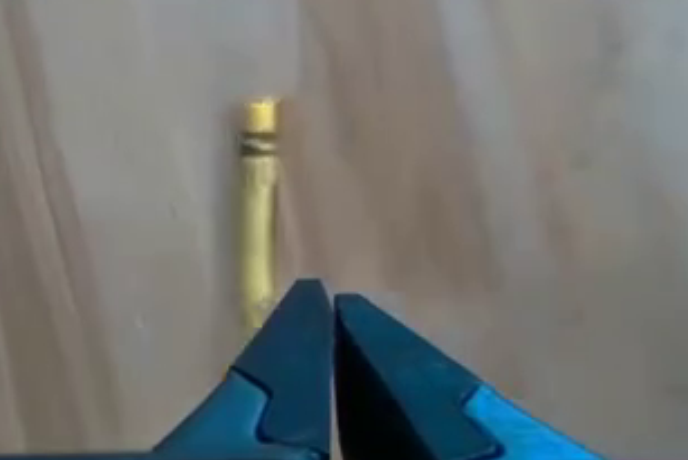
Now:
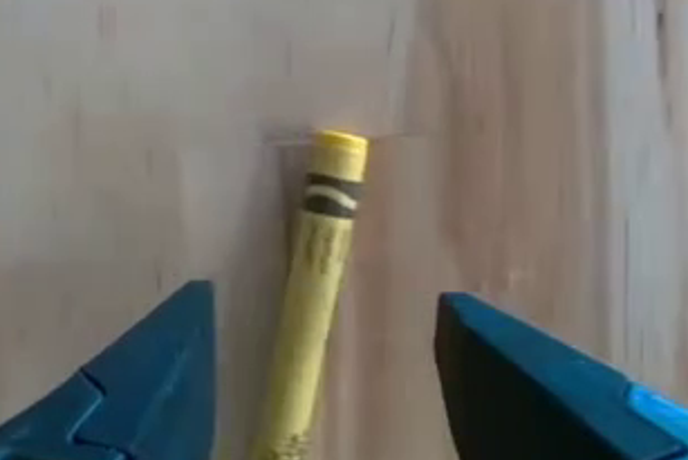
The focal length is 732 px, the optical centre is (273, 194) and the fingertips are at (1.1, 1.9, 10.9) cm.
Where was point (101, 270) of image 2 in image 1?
[140, 211]
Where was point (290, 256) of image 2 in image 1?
[243, 187]
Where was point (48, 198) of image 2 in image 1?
[105, 172]
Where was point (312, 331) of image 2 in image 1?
[259, 232]
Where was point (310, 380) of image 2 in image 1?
[263, 264]
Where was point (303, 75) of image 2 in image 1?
[231, 70]
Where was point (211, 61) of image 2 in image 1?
[177, 74]
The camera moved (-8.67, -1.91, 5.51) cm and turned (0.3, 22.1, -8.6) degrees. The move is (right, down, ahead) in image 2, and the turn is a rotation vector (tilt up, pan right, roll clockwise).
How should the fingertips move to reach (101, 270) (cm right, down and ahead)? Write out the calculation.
Same point in image 1: (140, 211)
Lens distortion: small
With the camera's turn undone = (140, 211) rotated by (-0.3, -22.1, 8.6) degrees = (-192, 171)
Disparity in x = -192 − 101 = -293 px
Pixels from centre = -192 − 273 = -465 px
Depth = (focal length × move right − pixels from centre × move ahead) / disparity = (732 × (-8.67) − (-465) × 5.51) / (-293) = (-6346.44 − (-2562.15)) / (-293) = -3784.29 / (-293) = 12.9 cm
Right of the camera = (x − centre x) × depth / focal length = (101 − 273) × 12.9 / 732 = -3.0 cm
Down from the camera = (y − centre y) × depth / focal length = (270 − 194) × 12.9 / 732 = 1.3 cm
Offset = (right, down, depth) − fingertips = (-3.0, 1.3, 12.9) − (1.1, 1.9, 10.9) = (-4.1, -0.6, 2.0) cm
If I closed now, would that point be between the fingertips? no
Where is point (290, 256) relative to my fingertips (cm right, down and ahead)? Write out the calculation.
Same point in image 1: (243, 187)
Lens distortion: small
With the camera's turn undone = (243, 187) rotated by (-0.3, -22.1, 8.6) degrees = (-57, 163)
Disparity in x = -57 − 290 = -347 px
Pixels from centre = -57 − 273 = -330 px
Depth = (focal length × move right − pixels from centre × move ahead) / disparity = (732 × (-8.67) − (-330) × 5.51) / (-347) = (-6346.44 − (-1818.3)) / (-347) = -4528.14 / (-347) = 13.0 cm
Right of the camera = (x − centre x) × depth / focal length = (290 − 273) × 13.0 / 732 = 0.3 cm
Down from the camera = (y − centre y) × depth / focal length = (256 − 194) × 13.0 / 732 = 1.1 cm
Offset = (right, down, depth) − fingertips = (0.3, 1.1, 13.0) − (1.1, 1.9, 10.9) = (-0.8, -0.8, 2.1) cm
If I closed now, would that point be between the fingertips? no
